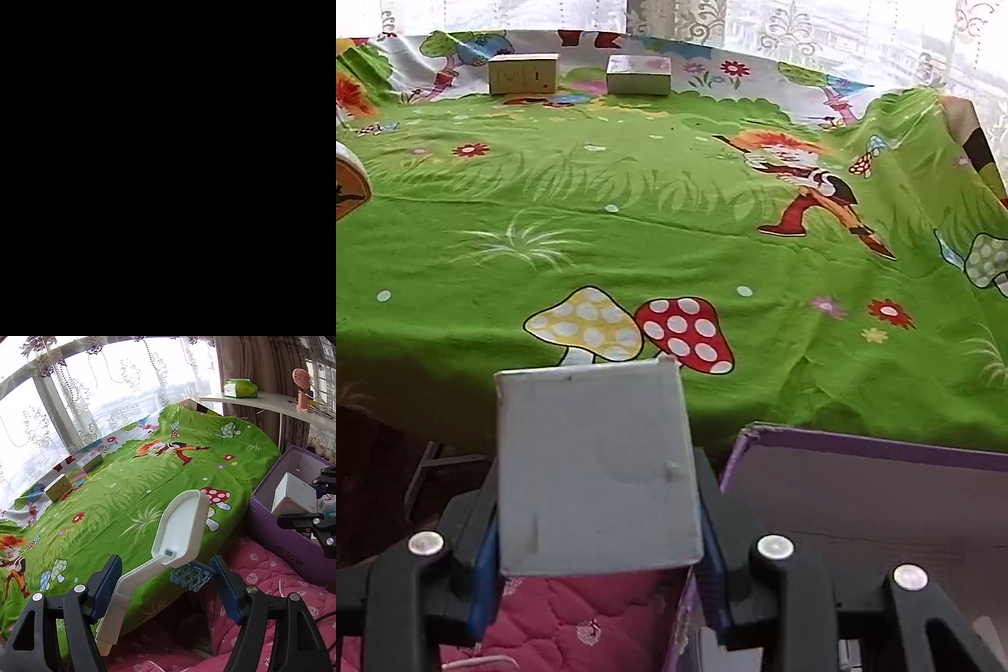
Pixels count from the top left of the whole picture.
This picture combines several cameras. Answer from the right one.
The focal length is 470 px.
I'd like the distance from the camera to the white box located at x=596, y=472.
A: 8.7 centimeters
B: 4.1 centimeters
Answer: A: 8.7 centimeters
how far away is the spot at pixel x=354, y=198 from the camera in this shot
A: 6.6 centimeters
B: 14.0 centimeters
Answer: B: 14.0 centimeters
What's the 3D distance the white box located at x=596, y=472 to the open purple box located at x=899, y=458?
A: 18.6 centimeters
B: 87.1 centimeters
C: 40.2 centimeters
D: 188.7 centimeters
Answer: A: 18.6 centimeters
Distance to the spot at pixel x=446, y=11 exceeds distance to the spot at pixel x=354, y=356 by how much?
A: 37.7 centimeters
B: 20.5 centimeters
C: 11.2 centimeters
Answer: A: 37.7 centimeters
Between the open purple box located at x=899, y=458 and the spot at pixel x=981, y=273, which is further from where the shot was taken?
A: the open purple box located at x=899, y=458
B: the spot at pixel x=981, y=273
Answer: B: the spot at pixel x=981, y=273
